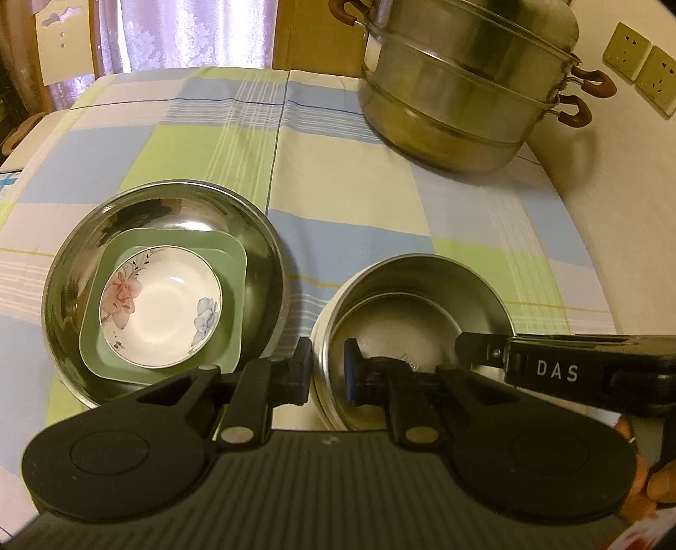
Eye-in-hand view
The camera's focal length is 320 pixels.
viewer distance to the steel bowl seen at 416,309:
200 mm
estimated depth of the green square plate seen at 230,265:
263 mm
depth reading for the checked tablecloth seen at 338,195:
337 mm
depth order the white floral bowl seen at 161,307 vs the tall stacked steel steamer pot seen at 456,93 - farther:
The tall stacked steel steamer pot
foreground pick, the spot at 423,311 vs the large steel basin seen at 169,199:
The spot at 423,311
sensor-to-spot at 365,70 distance:
360 mm
the spot at 584,158 range from camera:
380 mm
depth at the spot at 210,235:
269 mm
